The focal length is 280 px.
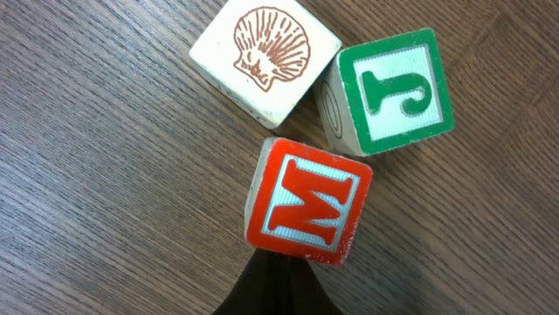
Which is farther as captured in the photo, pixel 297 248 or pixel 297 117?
pixel 297 117

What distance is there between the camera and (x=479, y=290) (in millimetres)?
121

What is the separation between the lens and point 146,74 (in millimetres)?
99

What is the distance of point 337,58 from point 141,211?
8.5 cm

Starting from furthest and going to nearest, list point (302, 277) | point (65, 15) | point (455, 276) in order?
1. point (455, 276)
2. point (65, 15)
3. point (302, 277)

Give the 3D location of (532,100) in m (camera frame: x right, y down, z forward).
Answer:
(0.105, -0.024, 0.117)

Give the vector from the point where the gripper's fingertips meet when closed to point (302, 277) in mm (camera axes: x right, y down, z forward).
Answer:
(6, -5, -27)

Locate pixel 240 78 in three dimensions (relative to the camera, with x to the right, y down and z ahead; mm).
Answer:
(-11, -21, 75)

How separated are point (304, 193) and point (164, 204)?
5.6cm

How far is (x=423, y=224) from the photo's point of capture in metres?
0.116

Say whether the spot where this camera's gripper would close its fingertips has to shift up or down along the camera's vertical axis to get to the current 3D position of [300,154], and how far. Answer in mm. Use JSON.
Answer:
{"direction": "up", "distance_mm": 35}

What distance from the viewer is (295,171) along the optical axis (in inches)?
2.99

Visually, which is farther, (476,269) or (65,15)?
(476,269)

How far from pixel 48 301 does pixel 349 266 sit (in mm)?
113

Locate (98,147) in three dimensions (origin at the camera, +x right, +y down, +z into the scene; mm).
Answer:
(-64, -4, 99)

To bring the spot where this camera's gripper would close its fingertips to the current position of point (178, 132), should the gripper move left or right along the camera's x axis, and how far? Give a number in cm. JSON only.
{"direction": "left", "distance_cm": 3.6}

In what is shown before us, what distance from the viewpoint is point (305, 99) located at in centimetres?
10.6

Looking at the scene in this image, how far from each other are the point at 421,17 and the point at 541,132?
7.1 centimetres

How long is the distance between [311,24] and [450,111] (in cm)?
4.7

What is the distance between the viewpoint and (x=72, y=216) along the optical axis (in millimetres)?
100

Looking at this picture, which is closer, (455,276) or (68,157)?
(68,157)

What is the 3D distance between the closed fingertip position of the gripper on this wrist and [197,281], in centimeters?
3.5

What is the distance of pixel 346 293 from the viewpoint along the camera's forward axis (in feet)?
0.375

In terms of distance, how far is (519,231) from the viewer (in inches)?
4.76

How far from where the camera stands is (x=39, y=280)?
0.330ft

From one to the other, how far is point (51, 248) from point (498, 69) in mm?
184

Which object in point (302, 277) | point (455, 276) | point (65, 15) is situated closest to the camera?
point (302, 277)
